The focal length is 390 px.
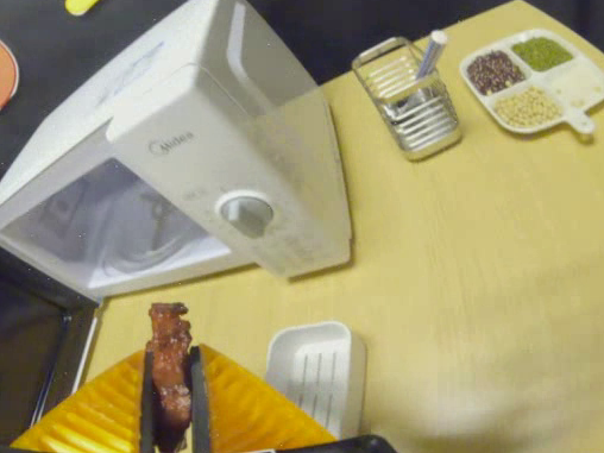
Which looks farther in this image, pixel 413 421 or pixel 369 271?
pixel 369 271

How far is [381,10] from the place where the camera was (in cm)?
55.3

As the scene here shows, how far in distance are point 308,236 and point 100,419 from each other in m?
0.26

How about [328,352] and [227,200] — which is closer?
[227,200]

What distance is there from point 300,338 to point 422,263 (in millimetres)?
136

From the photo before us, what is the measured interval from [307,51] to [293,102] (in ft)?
1.11

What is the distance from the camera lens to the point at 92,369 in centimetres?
42.2

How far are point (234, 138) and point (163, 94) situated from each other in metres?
0.06

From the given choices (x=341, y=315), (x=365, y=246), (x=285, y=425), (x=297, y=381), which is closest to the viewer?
(x=285, y=425)

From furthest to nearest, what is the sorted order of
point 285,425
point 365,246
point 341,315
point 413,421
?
point 365,246 → point 341,315 → point 413,421 → point 285,425

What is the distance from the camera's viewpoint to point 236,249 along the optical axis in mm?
332

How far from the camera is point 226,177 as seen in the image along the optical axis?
0.852 ft

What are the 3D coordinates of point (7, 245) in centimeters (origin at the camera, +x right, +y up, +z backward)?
(-35.7, -3.4, -36.7)

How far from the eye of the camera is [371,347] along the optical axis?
1.040ft

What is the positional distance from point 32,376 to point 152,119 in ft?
1.30

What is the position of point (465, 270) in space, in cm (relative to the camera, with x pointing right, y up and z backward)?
(15.3, -4.5, -32.1)

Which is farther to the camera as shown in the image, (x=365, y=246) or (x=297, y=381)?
(x=365, y=246)

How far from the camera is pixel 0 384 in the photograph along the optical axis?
30.5 centimetres

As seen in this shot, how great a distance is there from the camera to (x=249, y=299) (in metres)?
0.41

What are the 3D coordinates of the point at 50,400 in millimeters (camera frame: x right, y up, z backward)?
(-286, -262, -356)

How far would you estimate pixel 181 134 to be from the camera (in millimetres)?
225

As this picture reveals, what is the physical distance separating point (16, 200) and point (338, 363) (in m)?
0.36

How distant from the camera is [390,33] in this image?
58.8 cm
